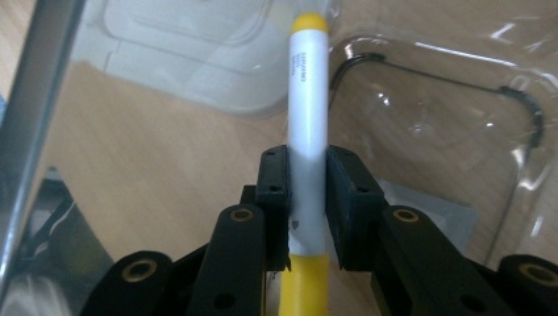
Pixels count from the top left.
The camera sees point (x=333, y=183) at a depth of 9 centimetres.
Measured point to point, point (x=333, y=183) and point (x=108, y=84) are 18 centimetres apart.
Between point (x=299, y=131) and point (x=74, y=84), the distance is 19 centimetres.
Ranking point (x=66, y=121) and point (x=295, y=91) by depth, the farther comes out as point (x=66, y=121).
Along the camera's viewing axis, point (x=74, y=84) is 20 centimetres out.
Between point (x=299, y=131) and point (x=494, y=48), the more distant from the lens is point (x=494, y=48).
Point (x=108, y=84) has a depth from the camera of 20 centimetres.
